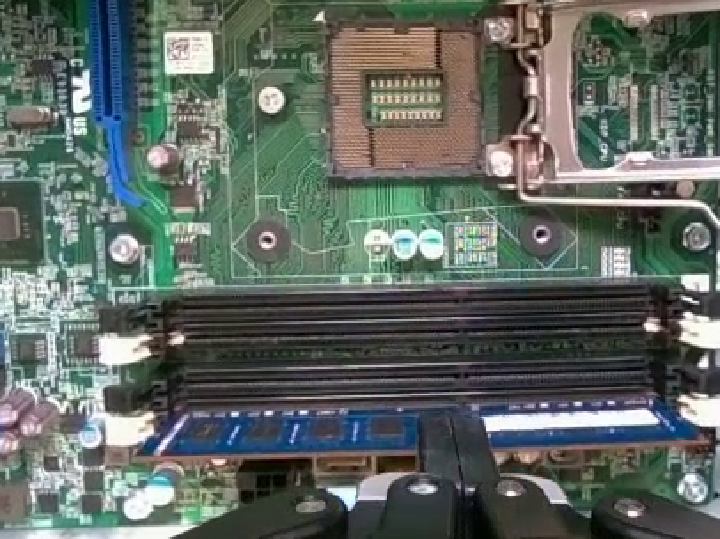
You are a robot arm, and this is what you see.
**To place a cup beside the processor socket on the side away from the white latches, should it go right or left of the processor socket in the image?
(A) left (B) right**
A

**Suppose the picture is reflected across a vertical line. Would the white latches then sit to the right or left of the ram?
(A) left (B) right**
A

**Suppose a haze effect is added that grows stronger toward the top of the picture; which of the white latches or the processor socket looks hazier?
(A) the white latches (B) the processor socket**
B

